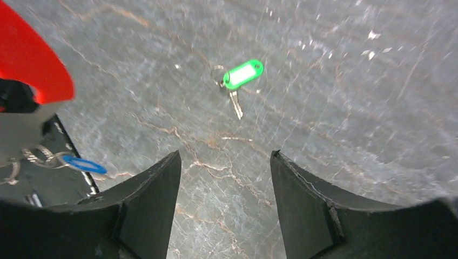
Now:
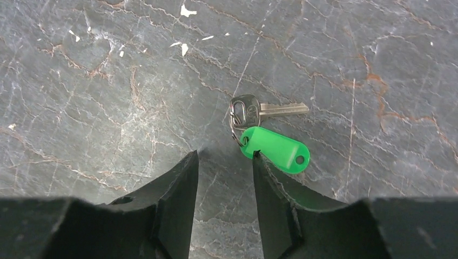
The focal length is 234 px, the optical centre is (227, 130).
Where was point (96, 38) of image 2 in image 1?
[315, 46]
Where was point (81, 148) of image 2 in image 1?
[300, 107]
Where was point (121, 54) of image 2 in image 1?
[330, 56]
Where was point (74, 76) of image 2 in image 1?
[299, 66]
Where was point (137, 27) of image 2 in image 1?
[341, 42]
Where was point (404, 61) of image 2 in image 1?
out of view
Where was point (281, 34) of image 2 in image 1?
[439, 49]
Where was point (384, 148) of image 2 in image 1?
out of view
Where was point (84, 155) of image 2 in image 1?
[301, 111]
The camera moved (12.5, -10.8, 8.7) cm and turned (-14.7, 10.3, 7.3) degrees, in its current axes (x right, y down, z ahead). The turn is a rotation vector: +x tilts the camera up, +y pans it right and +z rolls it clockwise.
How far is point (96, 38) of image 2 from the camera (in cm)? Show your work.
In image 1: (315, 46)
Lens distortion: small
With the camera's turn undone = (315, 46) rotated by (14.7, -10.3, -7.3) degrees = (262, -33)
Disparity in x = 262 − 96 = 166 px
Pixels from centre = 262 − 227 = 35 px
Depth = (focal length × move right − pixels from centre × move ahead) ÷ disparity = (234 × 12.5 − 35 × 8.7) ÷ 166 = (2925 − 304.5) ÷ 166 = 2620.5 ÷ 166 = 15.8 cm
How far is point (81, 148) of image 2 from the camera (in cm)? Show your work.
In image 1: (300, 107)
Lens distortion: small
With the camera's turn undone = (300, 107) rotated by (14.7, -10.3, -7.3) degrees = (251, 39)
Disparity in x = 251 − 81 = 170 px
Pixels from centre = 251 − 227 = 24 px
Depth = (focal length × move right − pixels from centre × move ahead) ÷ disparity = (234 × 12.5 − 24 × 8.7) ÷ 170 = (2925 − 208.8) ÷ 170 = 2716.2 ÷ 170 = 16.0 cm
